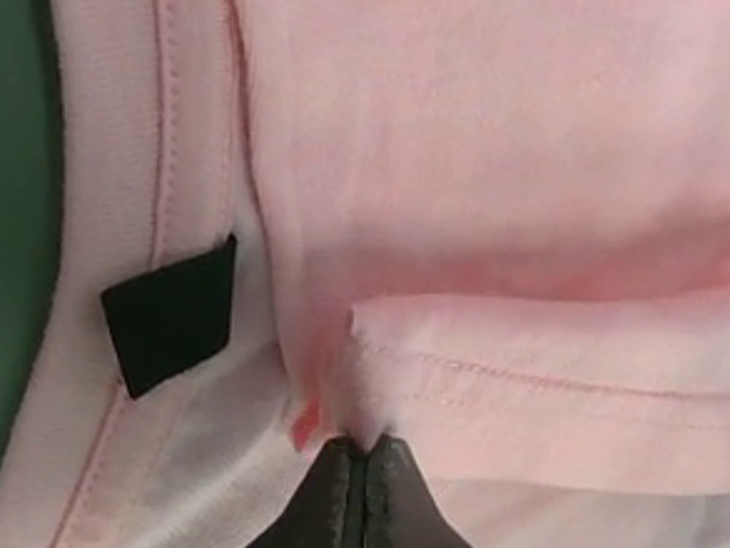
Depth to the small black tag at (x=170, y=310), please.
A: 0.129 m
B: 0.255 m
A
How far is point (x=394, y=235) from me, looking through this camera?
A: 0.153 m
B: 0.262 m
A
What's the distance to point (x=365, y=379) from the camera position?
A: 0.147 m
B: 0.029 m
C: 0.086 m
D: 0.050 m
A
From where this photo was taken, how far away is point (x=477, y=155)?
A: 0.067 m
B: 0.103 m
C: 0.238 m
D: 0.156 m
D
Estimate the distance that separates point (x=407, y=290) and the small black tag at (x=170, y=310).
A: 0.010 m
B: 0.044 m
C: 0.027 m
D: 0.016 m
B
